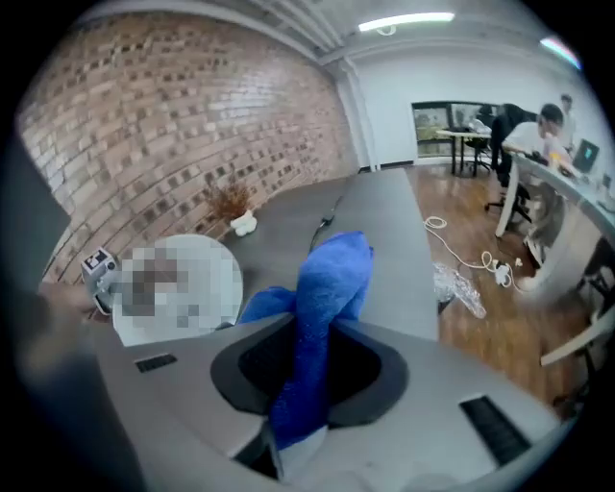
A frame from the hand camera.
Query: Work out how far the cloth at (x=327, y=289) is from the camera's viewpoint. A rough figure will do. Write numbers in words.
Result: Ten centimetres
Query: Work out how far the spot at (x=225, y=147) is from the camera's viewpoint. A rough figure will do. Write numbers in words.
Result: Sixty-five centimetres
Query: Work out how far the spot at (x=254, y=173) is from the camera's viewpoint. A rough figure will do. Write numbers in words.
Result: Eighty-three centimetres
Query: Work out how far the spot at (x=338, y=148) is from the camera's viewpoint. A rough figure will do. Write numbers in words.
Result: Two hundred six centimetres
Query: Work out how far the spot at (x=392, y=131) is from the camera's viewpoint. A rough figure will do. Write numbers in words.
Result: Two hundred thirty-six centimetres
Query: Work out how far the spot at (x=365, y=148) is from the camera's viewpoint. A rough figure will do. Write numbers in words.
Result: Two hundred eighty-five centimetres
